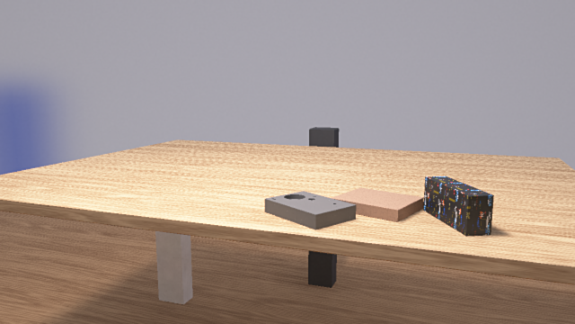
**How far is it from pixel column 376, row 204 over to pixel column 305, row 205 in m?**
about 0.144 meters

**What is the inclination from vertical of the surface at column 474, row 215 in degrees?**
about 0°

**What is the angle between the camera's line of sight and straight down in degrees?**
about 80°

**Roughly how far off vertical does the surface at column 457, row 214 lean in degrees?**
about 0°

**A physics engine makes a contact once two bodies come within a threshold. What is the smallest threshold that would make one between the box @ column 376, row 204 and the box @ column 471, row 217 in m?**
about 0.006 meters

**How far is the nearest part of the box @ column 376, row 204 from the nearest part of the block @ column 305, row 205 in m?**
about 0.013 meters

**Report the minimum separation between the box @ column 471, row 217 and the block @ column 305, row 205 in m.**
about 0.156 meters

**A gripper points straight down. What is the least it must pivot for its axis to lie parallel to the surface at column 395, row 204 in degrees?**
about 89°

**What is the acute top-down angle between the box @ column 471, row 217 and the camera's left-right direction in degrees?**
about 81°

